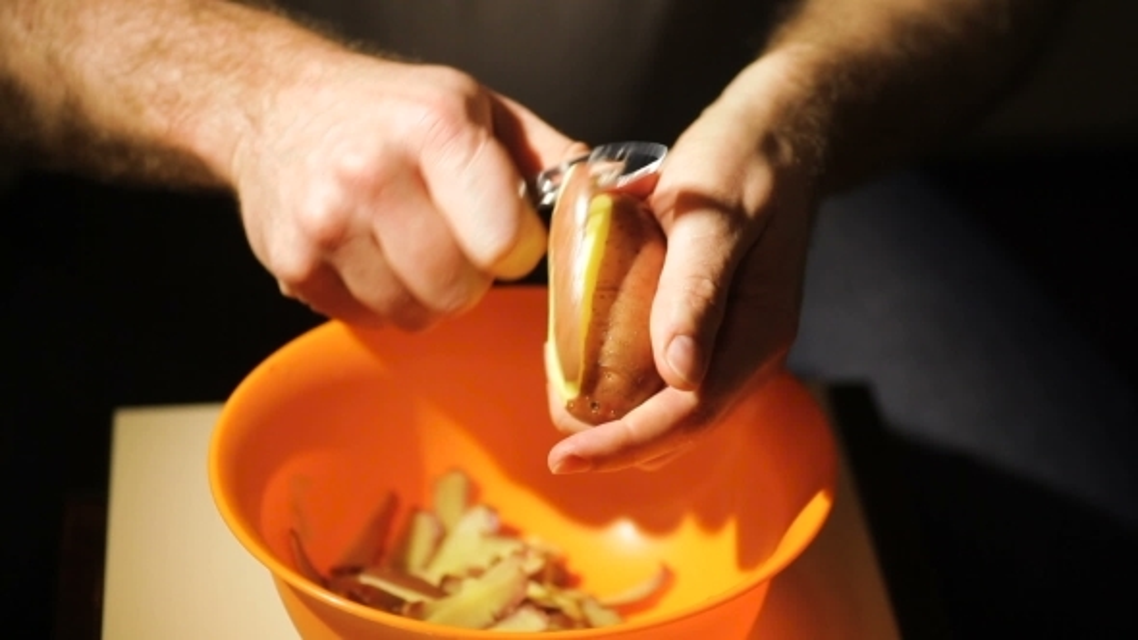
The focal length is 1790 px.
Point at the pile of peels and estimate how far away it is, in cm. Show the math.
Position in the image: (467, 571)
Edges: (290, 536), (649, 602)
Span in the image = sqrt((649 - 290)^2 + (602 - 536)^2) = 365 px
Real span ≈ 14.2 cm
Depth = focal length * real span / span in the image = 1790 * 14.2 / 365 = 69.6 cm
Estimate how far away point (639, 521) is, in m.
0.75
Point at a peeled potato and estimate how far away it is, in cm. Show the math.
Position in the image: (602, 299)
Edges: (583, 164), (604, 421)
Span in the image = sqrt((604 - 583)^2 + (421 - 164)^2) = 258 px
Real span ≈ 8.9 cm
Depth = focal length * real span / span in the image = 1790 * 8.9 / 258 = 61.7 cm
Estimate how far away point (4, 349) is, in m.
0.93
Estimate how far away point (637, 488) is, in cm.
75.2
